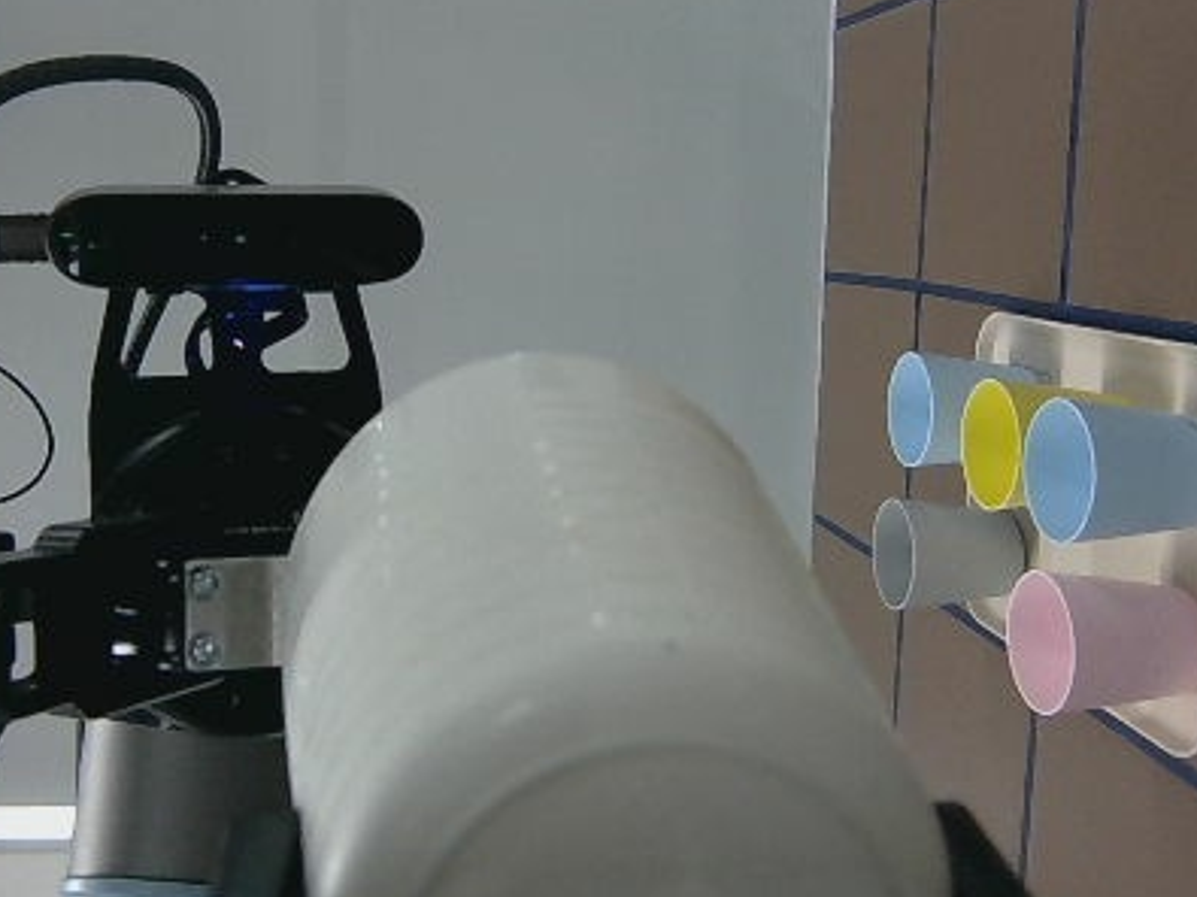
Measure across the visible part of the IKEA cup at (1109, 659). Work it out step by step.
True size ≈ 6.4 cm
Opposite edges: (1109, 580), (1109, 704)
Apparent size = 704 − 580 = 124 px
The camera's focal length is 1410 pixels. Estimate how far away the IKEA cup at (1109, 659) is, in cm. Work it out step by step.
Depth = focal length × true size / apparent size = 1410 × 6.4 / 124 = 72.8 cm
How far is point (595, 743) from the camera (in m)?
0.127
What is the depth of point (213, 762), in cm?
41.2
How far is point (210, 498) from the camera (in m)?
0.326
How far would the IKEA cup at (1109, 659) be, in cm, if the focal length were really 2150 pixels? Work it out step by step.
Depth = focal length × true size / apparent size = 2150 × 6.4 / 124 = 111.0 cm
